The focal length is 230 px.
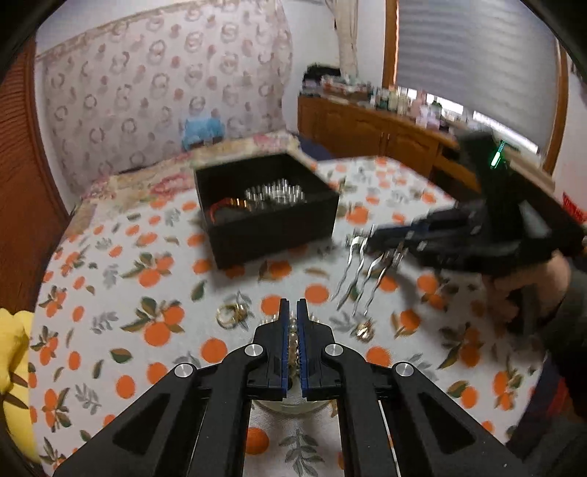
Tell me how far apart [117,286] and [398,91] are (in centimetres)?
219.4

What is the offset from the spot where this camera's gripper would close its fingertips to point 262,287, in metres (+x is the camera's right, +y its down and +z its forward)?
(-0.027, -0.001, 0.068)

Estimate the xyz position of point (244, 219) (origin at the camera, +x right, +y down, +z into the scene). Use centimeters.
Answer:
(-4.0, -2.4, 18.1)

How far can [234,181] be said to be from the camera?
281mm

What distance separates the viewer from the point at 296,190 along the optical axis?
0.902ft

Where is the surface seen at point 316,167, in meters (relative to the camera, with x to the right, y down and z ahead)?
(0.041, -0.145, 0.376)

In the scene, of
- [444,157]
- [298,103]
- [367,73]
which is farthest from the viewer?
[298,103]

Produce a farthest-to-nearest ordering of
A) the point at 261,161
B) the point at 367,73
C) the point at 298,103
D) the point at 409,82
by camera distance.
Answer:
the point at 298,103
the point at 367,73
the point at 409,82
the point at 261,161

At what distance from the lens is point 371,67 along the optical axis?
57.49 inches

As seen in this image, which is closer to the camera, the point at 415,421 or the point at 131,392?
the point at 415,421

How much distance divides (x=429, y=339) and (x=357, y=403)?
0.15 metres

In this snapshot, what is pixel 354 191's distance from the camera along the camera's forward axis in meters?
0.33

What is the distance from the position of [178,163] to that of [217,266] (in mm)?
1195

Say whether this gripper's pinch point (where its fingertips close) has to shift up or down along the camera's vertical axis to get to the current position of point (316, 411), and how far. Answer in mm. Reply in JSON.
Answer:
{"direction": "down", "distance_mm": 75}

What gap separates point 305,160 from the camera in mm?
1137

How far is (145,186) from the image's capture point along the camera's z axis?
0.96m

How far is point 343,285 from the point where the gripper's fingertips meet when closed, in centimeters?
8.6

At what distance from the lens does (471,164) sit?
0.11 m

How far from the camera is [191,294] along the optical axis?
188 millimetres

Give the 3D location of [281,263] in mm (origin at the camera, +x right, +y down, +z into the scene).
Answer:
(-12, 13, 219)

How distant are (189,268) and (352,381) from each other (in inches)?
7.61

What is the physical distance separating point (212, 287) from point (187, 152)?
4.295 feet

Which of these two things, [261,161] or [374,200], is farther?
[374,200]

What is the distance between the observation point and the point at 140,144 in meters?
1.47

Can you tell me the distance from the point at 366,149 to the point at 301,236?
1.57 meters

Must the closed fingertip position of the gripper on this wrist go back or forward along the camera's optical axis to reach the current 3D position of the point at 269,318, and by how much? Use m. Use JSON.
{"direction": "forward", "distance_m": 0.047}

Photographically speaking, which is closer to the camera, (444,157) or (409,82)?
(444,157)
